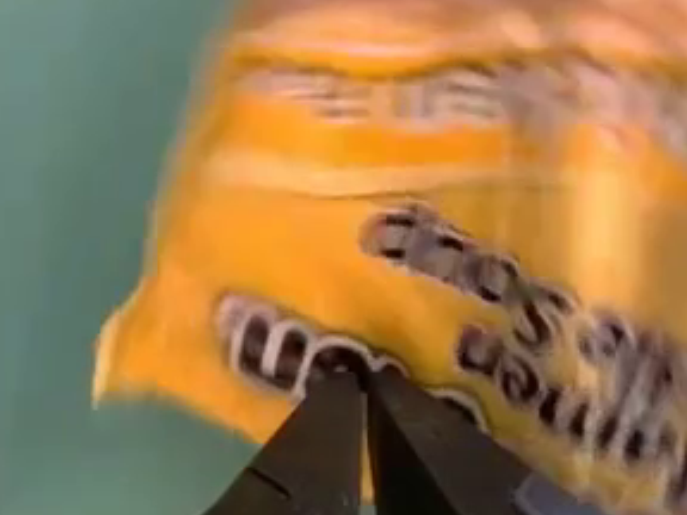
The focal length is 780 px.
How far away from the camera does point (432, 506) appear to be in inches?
2.95

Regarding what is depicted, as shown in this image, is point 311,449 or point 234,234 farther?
point 234,234

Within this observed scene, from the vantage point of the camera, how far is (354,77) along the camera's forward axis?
10.6cm

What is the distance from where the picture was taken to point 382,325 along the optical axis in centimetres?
10.1

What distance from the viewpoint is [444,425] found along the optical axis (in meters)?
0.086

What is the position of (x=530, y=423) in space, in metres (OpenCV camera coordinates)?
(0.023, 0.020, 0.095)

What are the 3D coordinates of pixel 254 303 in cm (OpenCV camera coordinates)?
(-1.2, 0.6, 10.4)

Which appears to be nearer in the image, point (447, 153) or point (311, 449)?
point (311, 449)

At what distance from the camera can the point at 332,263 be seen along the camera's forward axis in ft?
0.336

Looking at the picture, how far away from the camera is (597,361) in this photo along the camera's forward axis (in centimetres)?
9.5

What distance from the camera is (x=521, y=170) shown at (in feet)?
0.331

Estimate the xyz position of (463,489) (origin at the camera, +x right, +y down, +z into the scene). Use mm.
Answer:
(11, 22, 72)

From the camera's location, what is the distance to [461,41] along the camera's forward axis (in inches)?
4.19

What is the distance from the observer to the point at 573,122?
10.2 centimetres

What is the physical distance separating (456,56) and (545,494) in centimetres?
6.0

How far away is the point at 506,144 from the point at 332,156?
0.89 inches

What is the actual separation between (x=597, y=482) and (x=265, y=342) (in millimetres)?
45

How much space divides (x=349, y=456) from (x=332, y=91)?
1.99 inches

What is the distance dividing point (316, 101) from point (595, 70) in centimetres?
3.7

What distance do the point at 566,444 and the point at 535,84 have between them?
46 millimetres

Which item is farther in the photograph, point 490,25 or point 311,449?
point 490,25
